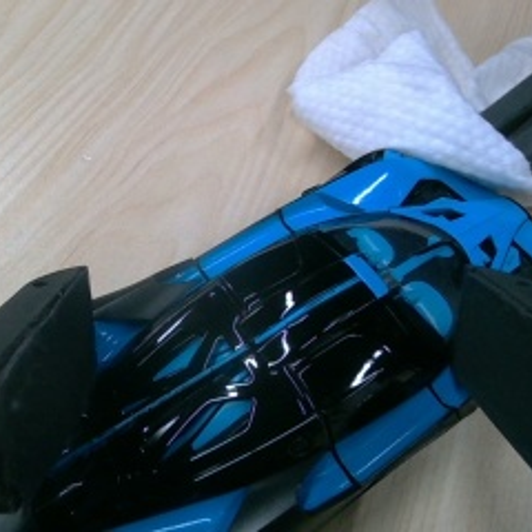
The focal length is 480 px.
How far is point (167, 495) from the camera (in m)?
0.084
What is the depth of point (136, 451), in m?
0.085
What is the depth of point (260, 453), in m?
0.086
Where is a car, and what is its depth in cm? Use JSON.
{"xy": [275, 382], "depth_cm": 8.9}
